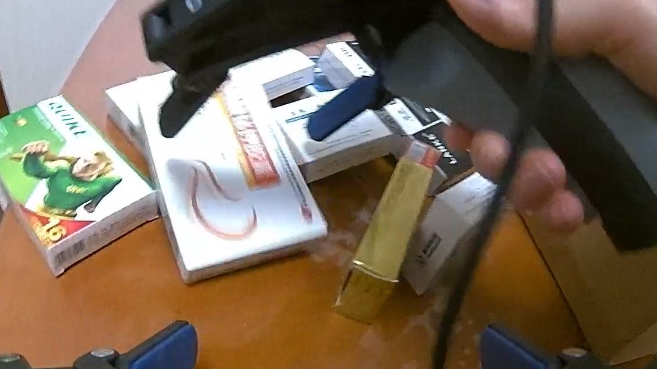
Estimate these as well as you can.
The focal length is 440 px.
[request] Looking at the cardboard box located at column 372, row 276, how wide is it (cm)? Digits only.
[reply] 2
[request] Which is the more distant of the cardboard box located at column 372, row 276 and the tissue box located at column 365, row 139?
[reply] tissue box
